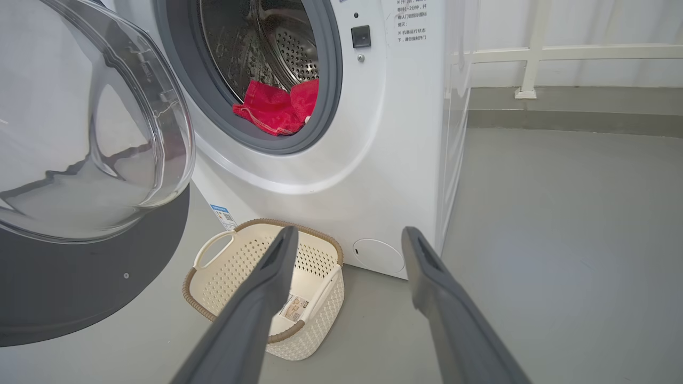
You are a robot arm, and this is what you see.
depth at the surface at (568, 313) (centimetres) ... 42.6
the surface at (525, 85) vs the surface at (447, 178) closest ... surface at (447, 178)
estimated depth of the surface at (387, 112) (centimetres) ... 31.3
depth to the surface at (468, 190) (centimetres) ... 70.2
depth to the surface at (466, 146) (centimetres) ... 86.0
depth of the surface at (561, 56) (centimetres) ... 77.6
